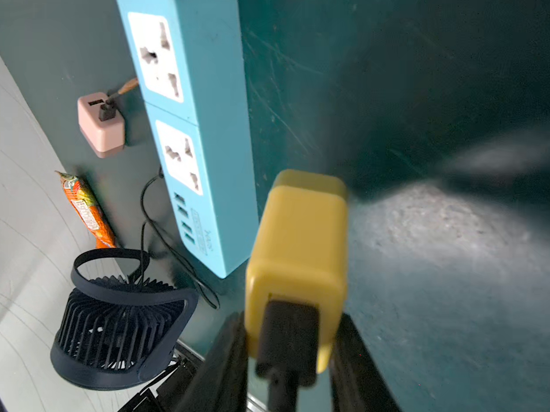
The real width of the dark blue fan at column 119, row 326 is roughly 12.8 centimeters.
The dark blue fan at column 119, row 326 sits 32.8 centimeters from the camera.
